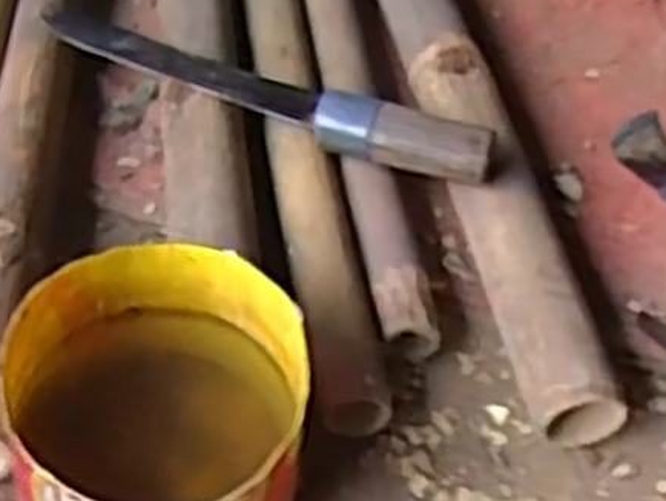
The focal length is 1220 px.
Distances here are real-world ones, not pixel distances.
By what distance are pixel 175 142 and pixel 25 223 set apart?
119 mm

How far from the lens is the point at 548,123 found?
33.45 inches

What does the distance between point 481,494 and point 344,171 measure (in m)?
0.211

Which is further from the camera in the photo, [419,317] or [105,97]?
[105,97]

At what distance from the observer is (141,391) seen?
25.38 inches

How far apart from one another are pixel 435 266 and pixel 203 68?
0.632 ft

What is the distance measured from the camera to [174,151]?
761mm

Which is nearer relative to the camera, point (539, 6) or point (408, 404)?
point (408, 404)

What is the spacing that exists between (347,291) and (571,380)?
13.0 cm

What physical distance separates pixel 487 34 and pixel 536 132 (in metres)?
0.112

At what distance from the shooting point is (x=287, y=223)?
0.726 m

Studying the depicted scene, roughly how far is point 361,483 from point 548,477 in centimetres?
10.0

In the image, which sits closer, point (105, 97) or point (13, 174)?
point (13, 174)

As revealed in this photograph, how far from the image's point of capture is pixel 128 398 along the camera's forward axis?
638 millimetres

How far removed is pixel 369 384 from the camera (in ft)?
2.125

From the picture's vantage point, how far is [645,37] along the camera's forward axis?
92.6cm

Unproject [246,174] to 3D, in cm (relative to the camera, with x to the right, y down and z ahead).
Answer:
(-5.3, -4.6, 74.3)

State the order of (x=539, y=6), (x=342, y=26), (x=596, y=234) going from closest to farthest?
1. (x=596, y=234)
2. (x=342, y=26)
3. (x=539, y=6)

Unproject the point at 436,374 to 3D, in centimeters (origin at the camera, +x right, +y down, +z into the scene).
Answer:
(5.8, 7.0, 70.9)

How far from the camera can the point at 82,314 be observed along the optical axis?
630 mm

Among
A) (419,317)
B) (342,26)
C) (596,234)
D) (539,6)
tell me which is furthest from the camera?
(539,6)

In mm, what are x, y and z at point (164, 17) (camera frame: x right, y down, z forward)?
(-120, -166, 859)

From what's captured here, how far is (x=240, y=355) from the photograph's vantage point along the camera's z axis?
0.658 meters
